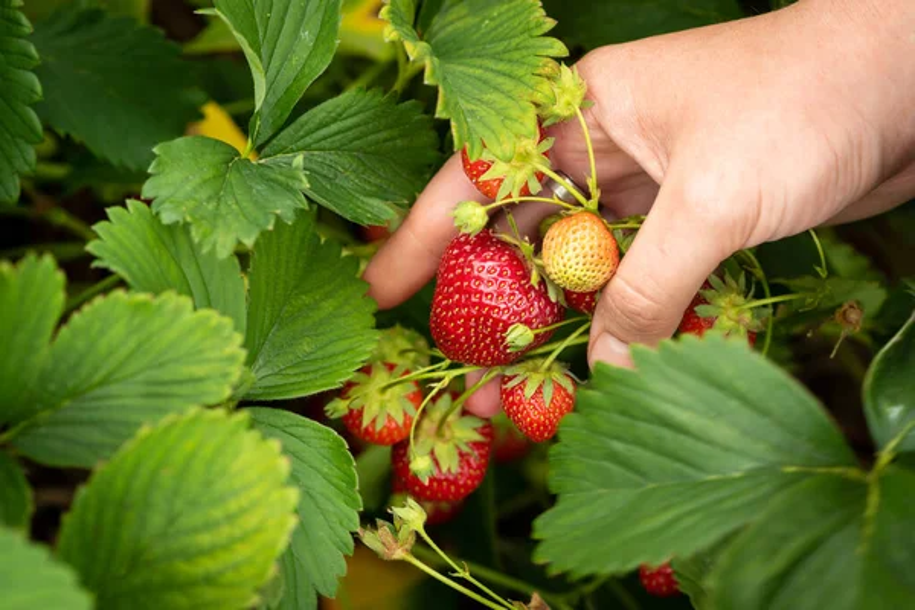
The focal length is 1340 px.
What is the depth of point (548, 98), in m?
0.369
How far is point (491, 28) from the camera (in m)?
0.377
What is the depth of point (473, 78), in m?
0.371
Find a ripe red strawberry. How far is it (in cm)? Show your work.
Position in the image: (487, 301)
Edges: (476, 235), (497, 365)
Span in pixels = √((497 - 476)² + (365 - 235)²) = 132 px
Actual span ≈ 3.8 cm
Depth = focal length × actual span / span in pixels = 1340 × 3.8 / 132 = 38.6 cm
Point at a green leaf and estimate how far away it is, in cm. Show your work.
Position in the image: (679, 456)
Edges: (536, 523), (807, 392)
Span in pixels = √((807 - 536)² + (523 - 392)²) = 301 px
Actual span ≈ 7.3 cm
Depth = focal length × actual span / span in pixels = 1340 × 7.3 / 301 = 32.5 cm
